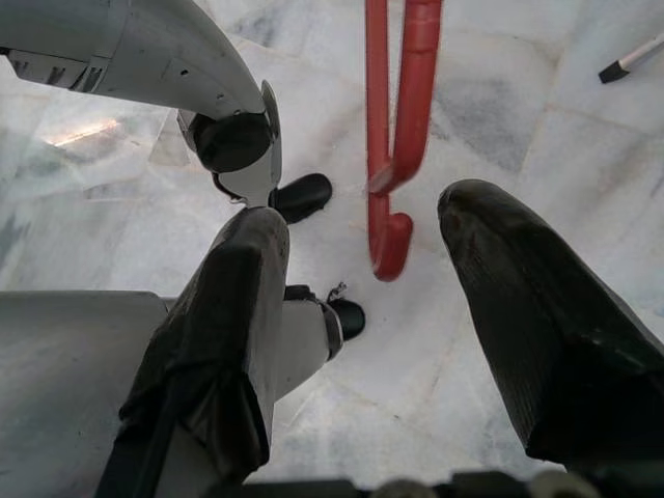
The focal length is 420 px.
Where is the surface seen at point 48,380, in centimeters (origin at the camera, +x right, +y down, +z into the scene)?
(-9.0, 4.2, 13.0)

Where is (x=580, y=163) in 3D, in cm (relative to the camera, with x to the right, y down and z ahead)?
(40.3, -13.4, 67.0)

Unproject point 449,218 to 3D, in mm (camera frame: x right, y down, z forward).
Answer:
(27, -6, 95)

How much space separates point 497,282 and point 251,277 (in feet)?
0.142

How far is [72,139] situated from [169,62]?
2.522 feet

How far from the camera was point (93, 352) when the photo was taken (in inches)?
5.64

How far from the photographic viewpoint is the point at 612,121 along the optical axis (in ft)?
2.207

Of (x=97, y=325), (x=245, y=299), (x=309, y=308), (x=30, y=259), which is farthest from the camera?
(x=30, y=259)

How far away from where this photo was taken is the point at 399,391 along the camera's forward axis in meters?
0.655

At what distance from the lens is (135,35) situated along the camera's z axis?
255mm

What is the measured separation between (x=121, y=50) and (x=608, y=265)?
0.690 metres

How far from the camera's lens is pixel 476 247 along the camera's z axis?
8.3 centimetres

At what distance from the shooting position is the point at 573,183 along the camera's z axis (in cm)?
66.7

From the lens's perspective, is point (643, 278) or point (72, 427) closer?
point (72, 427)

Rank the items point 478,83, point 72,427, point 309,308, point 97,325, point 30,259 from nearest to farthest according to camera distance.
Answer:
point 72,427
point 97,325
point 309,308
point 478,83
point 30,259

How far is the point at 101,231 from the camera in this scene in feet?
2.751

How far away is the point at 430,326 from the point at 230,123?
44.9 cm

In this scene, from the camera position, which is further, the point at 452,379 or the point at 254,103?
the point at 452,379

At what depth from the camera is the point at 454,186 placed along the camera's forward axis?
9.7cm

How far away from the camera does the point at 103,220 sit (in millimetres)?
842

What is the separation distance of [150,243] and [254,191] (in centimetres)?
38.5

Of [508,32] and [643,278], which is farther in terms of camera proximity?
[508,32]

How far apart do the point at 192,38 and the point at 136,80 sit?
4.9 centimetres
